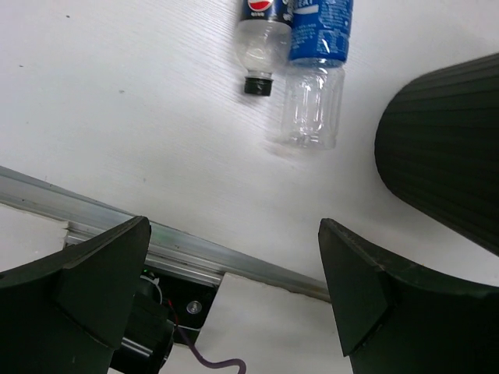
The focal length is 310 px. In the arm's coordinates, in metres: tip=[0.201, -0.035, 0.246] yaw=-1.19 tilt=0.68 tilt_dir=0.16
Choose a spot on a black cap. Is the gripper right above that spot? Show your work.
Black cap: at (255, 86)
Spot straight below the gripper: (207, 162)
Offset right in the picture ~ 0.052 m
Offset up in the picture ~ 0.086 m
Picture right, in the arm's axes = (cos(yaw), sin(yaw)) = (cos(-1.19), sin(-1.19)) = (0.372, -0.928)
Picture up, in the arm's axes = (-sin(yaw), cos(yaw)) = (0.928, 0.372)
Move = offset right * picture right + offset up * picture up = 0.052 * (0.372, -0.928) + 0.086 * (0.928, 0.372) = (0.099, -0.016) m
Target = tip + move = (0.201, -0.035) + (0.099, -0.016) = (0.300, -0.051) m
Distance to move = sqrt(0.099**2 + (-0.016)**2) = 0.100 m
Lined up (within 0.02 m)? 0.100 >= 0.02, so no
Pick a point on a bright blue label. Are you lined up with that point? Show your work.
Bright blue label: at (323, 21)
Spot straight below the gripper: (207, 162)
Offset right in the picture ~ 0.113 m
Offset up in the picture ~ 0.145 m
Picture right, in the arm's axes = (cos(yaw), sin(yaw)) = (cos(-1.19), sin(-1.19)) = (0.372, -0.928)
Picture up, in the arm's axes = (-sin(yaw), cos(yaw)) = (0.928, 0.372)
Move = offset right * picture right + offset up * picture up = 0.113 * (0.372, -0.928) + 0.145 * (0.928, 0.372) = (0.177, -0.051) m
Target = tip + move = (0.201, -0.035) + (0.177, -0.051) = (0.378, -0.086) m
Distance to move = sqrt(0.177**2 + (-0.051)**2) = 0.184 m
Lined up (within 0.02 m)? 0.184 >= 0.02, so no
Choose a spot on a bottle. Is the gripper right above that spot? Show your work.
Bottle: at (263, 26)
Spot straight below the gripper: (207, 162)
Offset right in the picture ~ 0.056 m
Offset up in the picture ~ 0.140 m
Picture right, in the arm's axes = (cos(yaw), sin(yaw)) = (cos(-1.19), sin(-1.19)) = (0.372, -0.928)
Picture up, in the arm's axes = (-sin(yaw), cos(yaw)) = (0.928, 0.372)
Move = offset right * picture right + offset up * picture up = 0.056 * (0.372, -0.928) + 0.140 * (0.928, 0.372) = (0.151, 0.000) m
Target = tip + move = (0.201, -0.035) + (0.151, 0.000) = (0.352, -0.035) m
Distance to move = sqrt(0.151**2 + 0.000**2) = 0.151 m
Lined up (within 0.02 m)? 0.151 >= 0.02, so no
